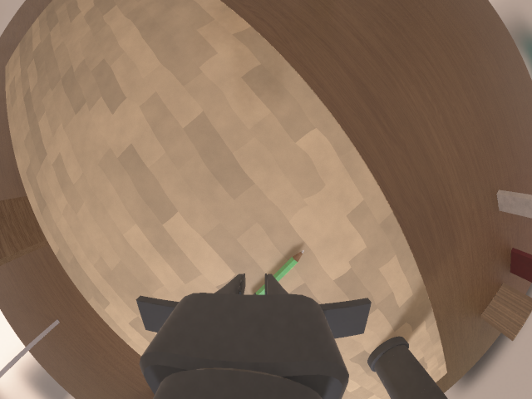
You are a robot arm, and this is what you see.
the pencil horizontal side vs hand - right
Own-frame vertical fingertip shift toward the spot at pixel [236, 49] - up
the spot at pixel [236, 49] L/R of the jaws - left
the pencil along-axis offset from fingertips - 0.088 meters
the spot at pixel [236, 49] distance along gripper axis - 0.085 meters
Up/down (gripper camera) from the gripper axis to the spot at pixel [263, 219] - up
